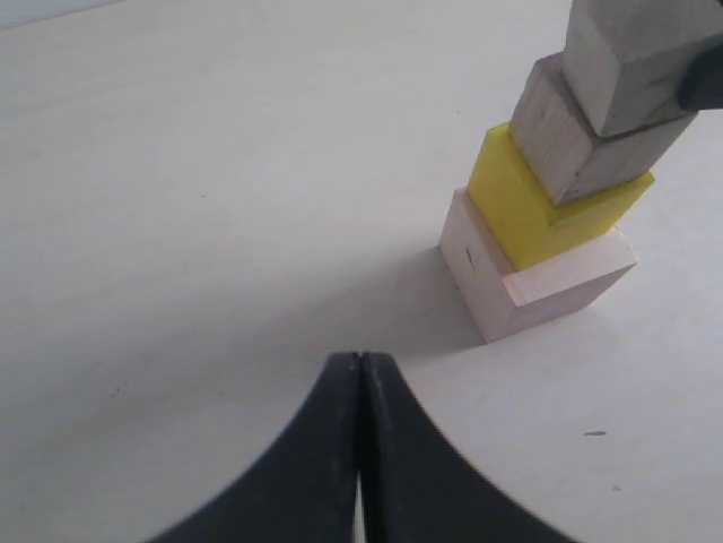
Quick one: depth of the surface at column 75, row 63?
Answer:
About 48.7 cm.
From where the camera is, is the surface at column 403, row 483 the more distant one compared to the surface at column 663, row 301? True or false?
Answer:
False.
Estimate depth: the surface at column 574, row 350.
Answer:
About 37.7 cm.
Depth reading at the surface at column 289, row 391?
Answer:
About 36.3 cm.
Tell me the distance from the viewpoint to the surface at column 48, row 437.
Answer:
About 35.2 cm.
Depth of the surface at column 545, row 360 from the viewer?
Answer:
About 37.4 cm.
